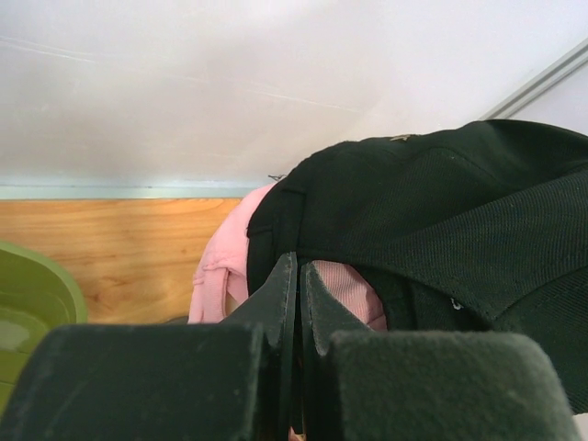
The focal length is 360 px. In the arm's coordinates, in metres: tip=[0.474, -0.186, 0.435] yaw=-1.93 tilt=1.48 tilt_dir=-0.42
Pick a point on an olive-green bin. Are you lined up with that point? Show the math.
Olive-green bin: at (41, 299)
Where the gripper would land if it went straight down: (133, 393)
Offset right in the image ~ -0.126 m
Offset up in the image ~ 0.071 m
Image right, in the arm's axes = (cos(yaw), sin(yaw)) = (cos(-1.93), sin(-1.93)) = (-0.352, -0.936)
Image up, in the arm's axes = (-sin(yaw), cos(yaw)) = (0.936, -0.352)
Move = offset right * image right + offset up * image up = -0.126 * (-0.352, -0.936) + 0.071 * (0.936, -0.352) = (0.111, 0.093) m
New position = tip + move = (0.474, -0.186) + (0.111, 0.093) = (0.585, -0.093) m
Length of the move = sqrt(0.111**2 + 0.093**2) = 0.145 m
Lined up (within 0.02 m)? 0.145 >= 0.02, so no
